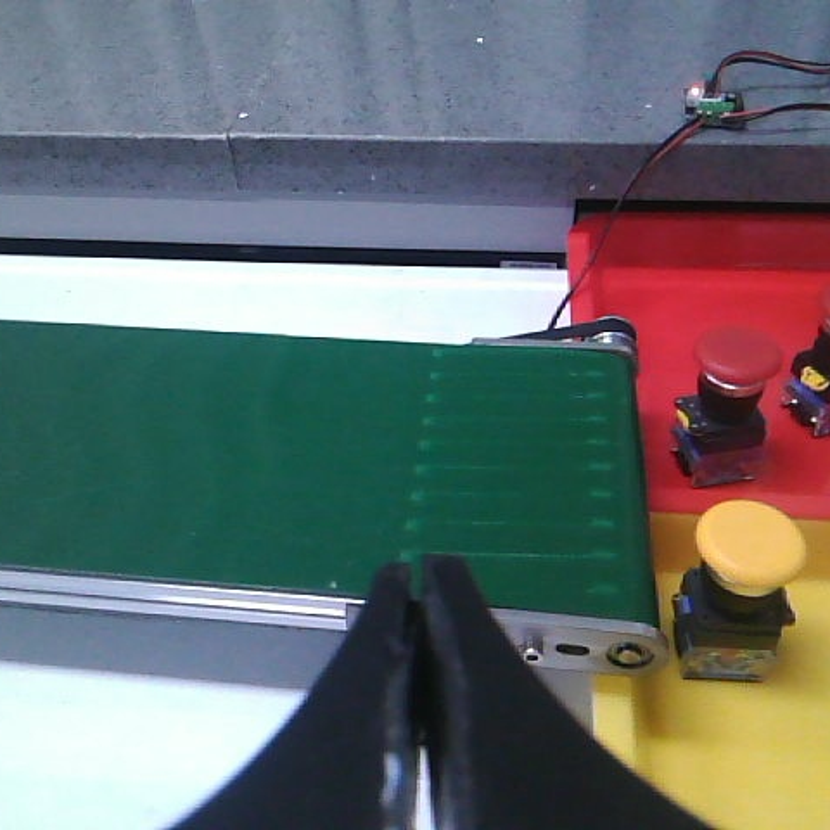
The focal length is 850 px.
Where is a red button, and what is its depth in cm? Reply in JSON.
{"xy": [737, 355], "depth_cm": 38.8}
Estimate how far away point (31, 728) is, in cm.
35.6
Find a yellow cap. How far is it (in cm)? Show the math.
Location: (749, 543)
Opposite edges: (723, 504), (779, 587)
Span in the image = √((779 − 723)² + (587 − 504)²) = 100 px
Physical span ≈ 3.6 cm
Distance from the camera = focal length × physical span ÷ span in the image = 850 × 3.6 ÷ 100 = 30.6 cm
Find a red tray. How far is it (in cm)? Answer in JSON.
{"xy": [683, 275], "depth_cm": 57.0}
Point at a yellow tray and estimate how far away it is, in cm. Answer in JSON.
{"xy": [775, 753], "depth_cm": 33.1}
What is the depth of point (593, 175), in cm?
53.2
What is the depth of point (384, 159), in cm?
54.3
